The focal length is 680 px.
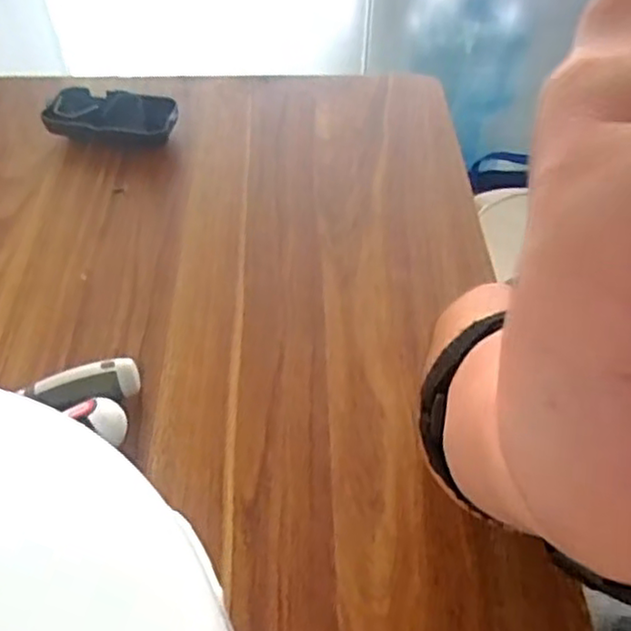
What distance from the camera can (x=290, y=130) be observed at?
0.601 metres

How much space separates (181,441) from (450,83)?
1.315m

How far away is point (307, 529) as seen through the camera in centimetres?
37.2

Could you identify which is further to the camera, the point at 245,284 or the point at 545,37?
the point at 545,37

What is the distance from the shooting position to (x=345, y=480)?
39.0cm

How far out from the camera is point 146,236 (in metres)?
0.503

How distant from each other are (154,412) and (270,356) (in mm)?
78

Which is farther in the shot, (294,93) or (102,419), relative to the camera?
(294,93)

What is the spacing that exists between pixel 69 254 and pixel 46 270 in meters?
0.020

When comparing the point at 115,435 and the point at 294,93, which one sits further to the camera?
the point at 294,93

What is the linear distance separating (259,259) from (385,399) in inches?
5.48

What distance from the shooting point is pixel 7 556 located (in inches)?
6.16

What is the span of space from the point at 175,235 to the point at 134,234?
3.3 centimetres

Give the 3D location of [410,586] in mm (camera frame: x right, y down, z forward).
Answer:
(47, 132, 359)

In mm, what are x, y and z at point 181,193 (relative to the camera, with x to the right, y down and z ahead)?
(-107, -98, 531)

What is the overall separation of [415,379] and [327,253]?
123 mm

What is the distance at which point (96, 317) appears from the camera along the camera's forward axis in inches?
18.06

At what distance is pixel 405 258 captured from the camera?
493mm

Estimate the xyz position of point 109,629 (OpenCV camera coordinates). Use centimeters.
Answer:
(-4.3, 6.5, 15.2)

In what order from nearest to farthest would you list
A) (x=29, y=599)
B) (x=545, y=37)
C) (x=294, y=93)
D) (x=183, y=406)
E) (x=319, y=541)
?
1. (x=29, y=599)
2. (x=319, y=541)
3. (x=183, y=406)
4. (x=294, y=93)
5. (x=545, y=37)

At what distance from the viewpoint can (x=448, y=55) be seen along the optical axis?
146.1cm

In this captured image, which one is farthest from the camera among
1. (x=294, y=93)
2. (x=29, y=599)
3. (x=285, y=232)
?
(x=294, y=93)

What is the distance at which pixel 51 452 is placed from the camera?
182 millimetres
